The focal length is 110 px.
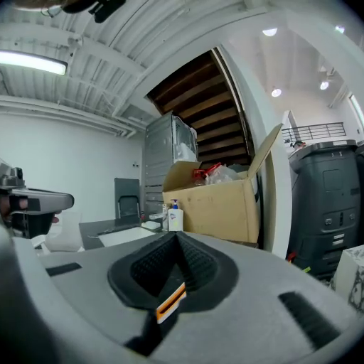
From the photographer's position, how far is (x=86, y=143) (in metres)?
1.775

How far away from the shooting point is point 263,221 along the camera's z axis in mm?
1122

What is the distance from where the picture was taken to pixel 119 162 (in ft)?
7.896

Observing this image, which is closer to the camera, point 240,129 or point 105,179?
point 240,129

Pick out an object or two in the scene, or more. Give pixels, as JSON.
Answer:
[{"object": "orange handle", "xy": [169, 302]}]

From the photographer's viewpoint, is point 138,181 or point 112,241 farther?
point 138,181

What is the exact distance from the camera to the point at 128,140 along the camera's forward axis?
2.635 metres

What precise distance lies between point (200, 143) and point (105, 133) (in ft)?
7.554

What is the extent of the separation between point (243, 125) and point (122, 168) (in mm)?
2778

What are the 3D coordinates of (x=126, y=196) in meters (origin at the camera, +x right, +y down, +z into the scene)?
(-1.284, 0.344, 2.278)

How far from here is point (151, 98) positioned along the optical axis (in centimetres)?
159.2

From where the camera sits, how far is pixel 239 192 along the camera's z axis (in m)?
0.421

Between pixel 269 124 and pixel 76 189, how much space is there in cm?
290.7

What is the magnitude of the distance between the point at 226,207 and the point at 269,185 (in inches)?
19.93

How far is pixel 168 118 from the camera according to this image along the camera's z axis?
1.094m

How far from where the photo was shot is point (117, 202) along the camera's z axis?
208.9 cm

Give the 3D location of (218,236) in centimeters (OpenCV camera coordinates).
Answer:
(18.4, 27.1, 49.4)

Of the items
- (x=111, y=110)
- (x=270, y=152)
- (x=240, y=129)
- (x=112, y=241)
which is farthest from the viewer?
(x=111, y=110)
